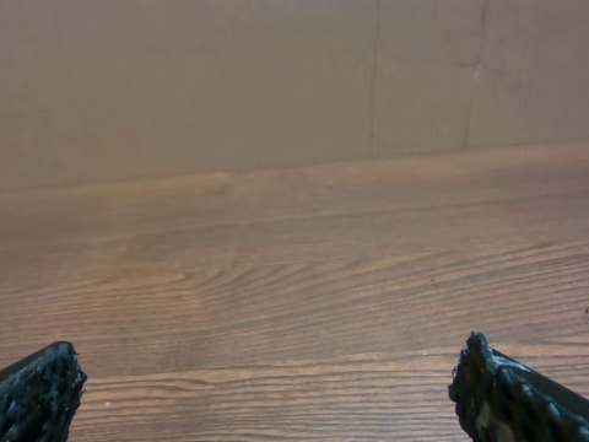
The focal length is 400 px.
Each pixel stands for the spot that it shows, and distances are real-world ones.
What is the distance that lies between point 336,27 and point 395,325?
1.275 feet

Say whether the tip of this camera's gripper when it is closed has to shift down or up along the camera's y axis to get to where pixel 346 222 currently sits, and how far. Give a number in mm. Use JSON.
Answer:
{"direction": "up", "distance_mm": 32}

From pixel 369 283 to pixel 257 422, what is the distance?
0.535ft

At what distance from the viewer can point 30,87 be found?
515 millimetres

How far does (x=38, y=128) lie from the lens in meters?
0.54

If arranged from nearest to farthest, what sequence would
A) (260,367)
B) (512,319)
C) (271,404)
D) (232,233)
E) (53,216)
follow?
(271,404) < (260,367) < (512,319) < (232,233) < (53,216)

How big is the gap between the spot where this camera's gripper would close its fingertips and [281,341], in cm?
22.9

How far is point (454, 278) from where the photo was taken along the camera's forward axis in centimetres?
36.7

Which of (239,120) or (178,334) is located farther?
(239,120)

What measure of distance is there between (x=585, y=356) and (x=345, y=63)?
0.42 meters

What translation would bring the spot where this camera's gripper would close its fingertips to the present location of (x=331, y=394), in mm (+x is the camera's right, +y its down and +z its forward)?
(31, 85, 178)

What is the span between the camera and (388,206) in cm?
48.3

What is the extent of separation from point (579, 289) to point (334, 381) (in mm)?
230

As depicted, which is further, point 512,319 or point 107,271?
point 107,271

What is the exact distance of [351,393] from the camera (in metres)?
0.27

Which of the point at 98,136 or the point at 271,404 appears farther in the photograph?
the point at 98,136

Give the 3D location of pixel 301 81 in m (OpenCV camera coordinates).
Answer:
(0.009, -0.191, 0.548)

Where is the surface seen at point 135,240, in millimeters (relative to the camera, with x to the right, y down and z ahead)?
(-185, 22, 455)

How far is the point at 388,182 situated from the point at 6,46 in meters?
0.53

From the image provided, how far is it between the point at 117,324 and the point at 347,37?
1.449 feet

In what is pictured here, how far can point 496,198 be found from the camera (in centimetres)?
48.8

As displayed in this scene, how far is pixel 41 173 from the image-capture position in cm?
57.6

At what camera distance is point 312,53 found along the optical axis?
1.742ft

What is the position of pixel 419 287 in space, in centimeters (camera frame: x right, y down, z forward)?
(11.0, 5.9, 35.9)

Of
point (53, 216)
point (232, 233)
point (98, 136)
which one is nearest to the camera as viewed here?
point (232, 233)

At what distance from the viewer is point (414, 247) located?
0.41m

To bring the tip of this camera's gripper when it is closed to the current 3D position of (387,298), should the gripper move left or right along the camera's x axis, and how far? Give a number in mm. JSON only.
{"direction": "right", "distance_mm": 86}
